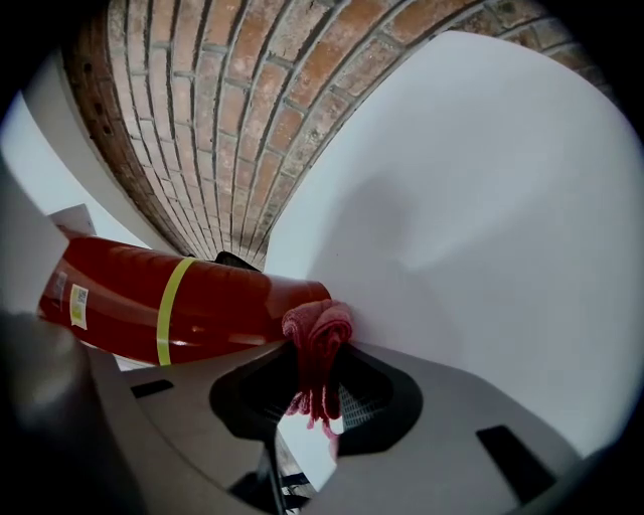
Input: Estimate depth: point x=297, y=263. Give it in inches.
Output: 11.2 in
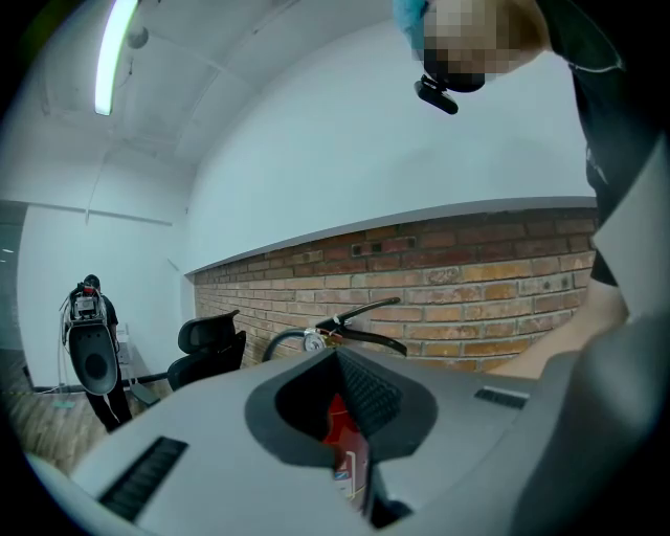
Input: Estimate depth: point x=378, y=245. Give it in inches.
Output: 21.7 in
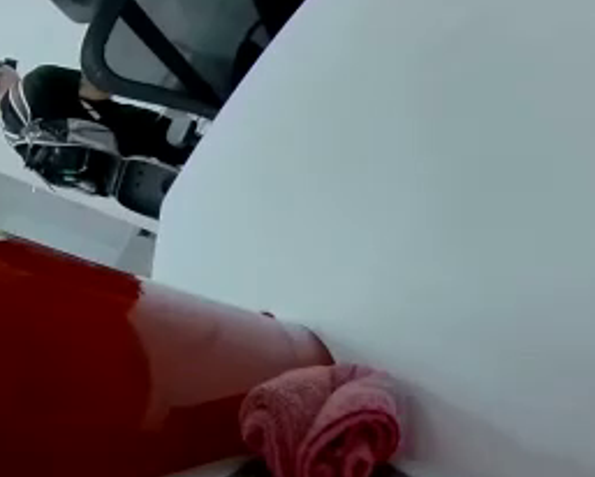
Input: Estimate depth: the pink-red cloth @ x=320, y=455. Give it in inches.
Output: 3.3 in
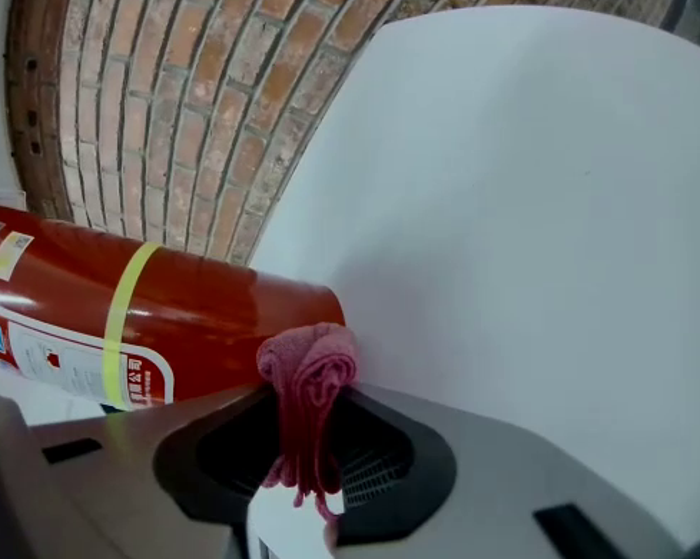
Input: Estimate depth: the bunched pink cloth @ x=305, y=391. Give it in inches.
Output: 3.5 in
